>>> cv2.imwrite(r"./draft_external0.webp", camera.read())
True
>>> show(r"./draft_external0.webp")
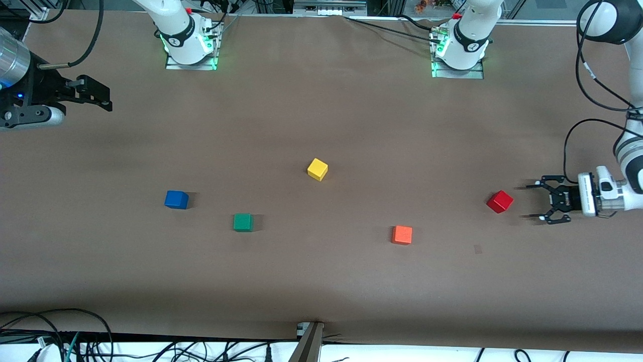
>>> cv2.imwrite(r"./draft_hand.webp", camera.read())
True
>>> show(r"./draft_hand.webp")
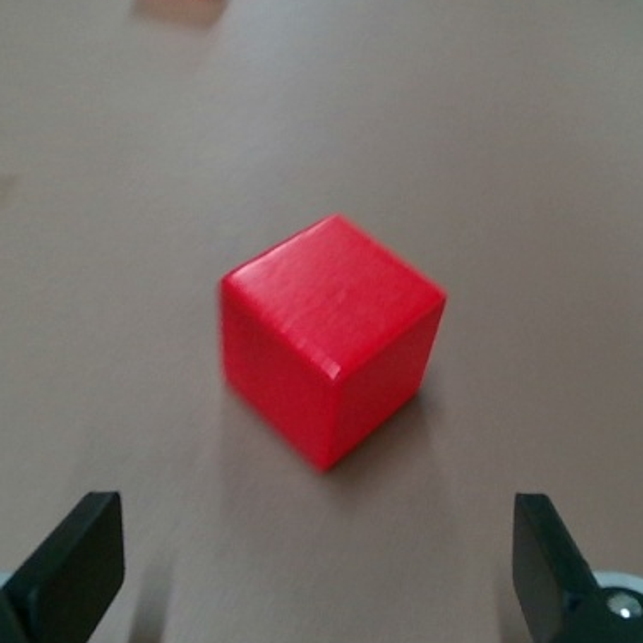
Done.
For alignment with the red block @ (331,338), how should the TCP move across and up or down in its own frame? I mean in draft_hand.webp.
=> Slide 0.2 cm right and 3.9 cm up.
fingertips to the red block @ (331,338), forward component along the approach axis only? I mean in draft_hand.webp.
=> Something like 1.9 cm.
